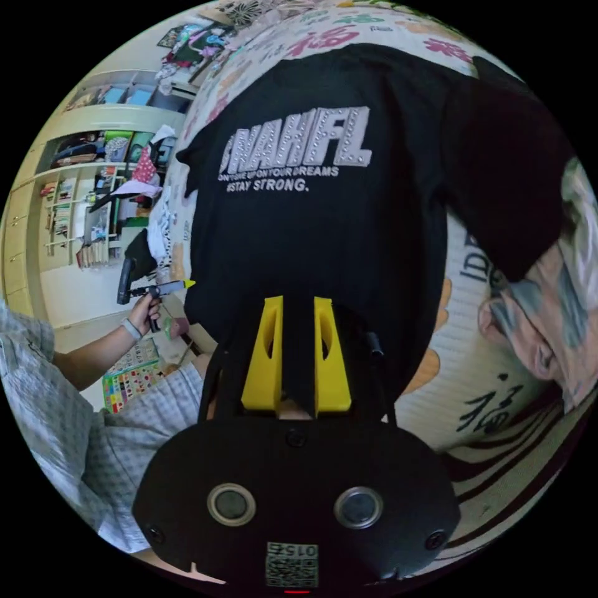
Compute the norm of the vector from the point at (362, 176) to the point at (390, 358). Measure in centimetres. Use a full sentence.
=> Measured in 3D, the distance from the point at (362, 176) to the point at (390, 358) is 19.2cm.
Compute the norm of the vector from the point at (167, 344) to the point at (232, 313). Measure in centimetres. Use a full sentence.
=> Measured in 3D, the distance from the point at (167, 344) to the point at (232, 313) is 186.2cm.
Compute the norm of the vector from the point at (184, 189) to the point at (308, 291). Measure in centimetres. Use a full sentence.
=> Measured in 3D, the distance from the point at (184, 189) to the point at (308, 291) is 55.7cm.
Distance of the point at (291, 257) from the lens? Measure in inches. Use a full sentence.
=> The point at (291, 257) is at a depth of 8.3in.
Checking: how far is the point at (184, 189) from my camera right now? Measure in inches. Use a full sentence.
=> The distance between the lens and the point at (184, 189) is 16.3in.
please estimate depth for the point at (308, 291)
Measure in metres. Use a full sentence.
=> The point at (308, 291) sits 0.206m from the camera.
